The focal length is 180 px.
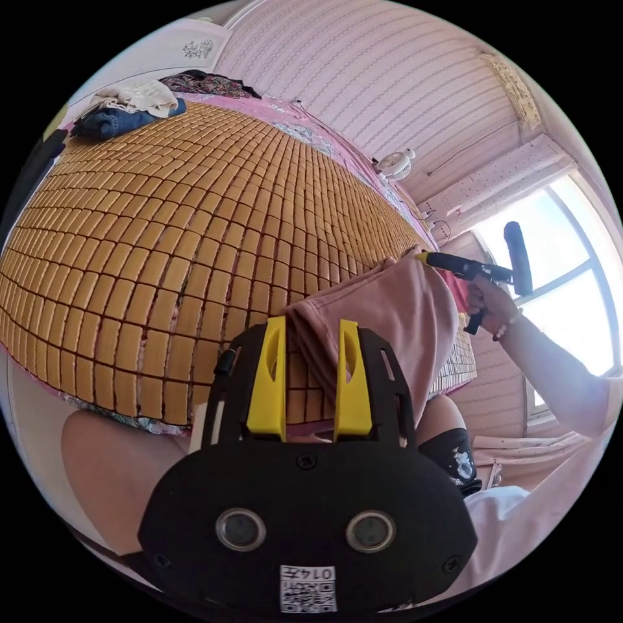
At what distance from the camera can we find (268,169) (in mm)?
333

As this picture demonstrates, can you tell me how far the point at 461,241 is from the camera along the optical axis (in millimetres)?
1515

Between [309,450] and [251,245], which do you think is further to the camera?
[251,245]

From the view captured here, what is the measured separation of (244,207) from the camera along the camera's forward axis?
25.0 centimetres

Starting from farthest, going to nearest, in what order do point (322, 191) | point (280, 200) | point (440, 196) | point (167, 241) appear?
point (440, 196), point (322, 191), point (280, 200), point (167, 241)

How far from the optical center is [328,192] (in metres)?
0.458

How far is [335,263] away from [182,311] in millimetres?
270

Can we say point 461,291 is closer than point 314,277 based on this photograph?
No

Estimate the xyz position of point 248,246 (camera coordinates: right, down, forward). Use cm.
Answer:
(-9.2, -9.8, 23.6)

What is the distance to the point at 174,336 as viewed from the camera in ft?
0.481

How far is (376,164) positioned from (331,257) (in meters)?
1.366

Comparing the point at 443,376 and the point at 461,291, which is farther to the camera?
the point at 461,291

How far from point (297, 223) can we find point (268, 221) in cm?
6.4

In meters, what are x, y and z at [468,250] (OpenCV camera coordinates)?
(1.688, -0.728, 1.488)

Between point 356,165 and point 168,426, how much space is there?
4.050ft

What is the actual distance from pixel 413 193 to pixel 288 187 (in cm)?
226.4

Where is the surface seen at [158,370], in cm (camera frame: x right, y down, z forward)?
(-14.4, 5.0, 12.6)

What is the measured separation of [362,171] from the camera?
2.684 ft

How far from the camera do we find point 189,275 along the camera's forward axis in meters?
0.173

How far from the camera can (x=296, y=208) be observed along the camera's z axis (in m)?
0.333

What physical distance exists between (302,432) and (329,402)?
0.054 meters

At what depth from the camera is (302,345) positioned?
21.8 centimetres

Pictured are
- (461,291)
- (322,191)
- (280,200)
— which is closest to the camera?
(280,200)
